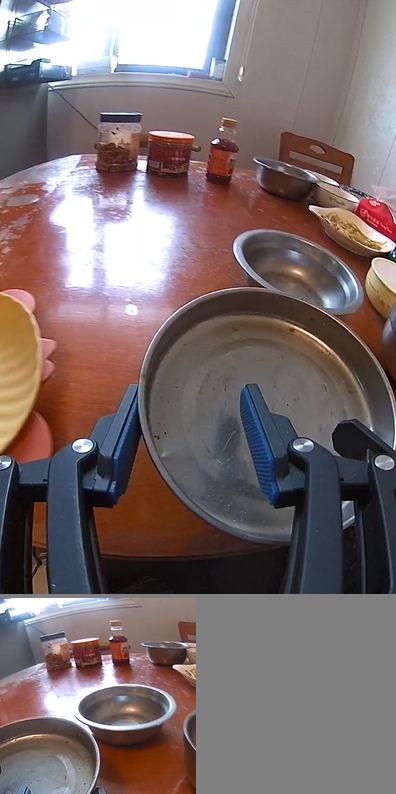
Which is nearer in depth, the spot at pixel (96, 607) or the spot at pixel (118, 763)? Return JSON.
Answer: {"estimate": "spot at pixel (118, 763)"}
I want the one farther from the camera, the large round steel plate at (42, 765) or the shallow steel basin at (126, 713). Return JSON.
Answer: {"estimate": "shallow steel basin"}
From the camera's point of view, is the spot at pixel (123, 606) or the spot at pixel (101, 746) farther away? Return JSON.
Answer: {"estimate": "spot at pixel (123, 606)"}
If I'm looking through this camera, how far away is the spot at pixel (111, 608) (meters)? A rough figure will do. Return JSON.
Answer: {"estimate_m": 1.36}
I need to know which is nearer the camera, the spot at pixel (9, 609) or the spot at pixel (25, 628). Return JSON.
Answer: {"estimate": "spot at pixel (9, 609)"}
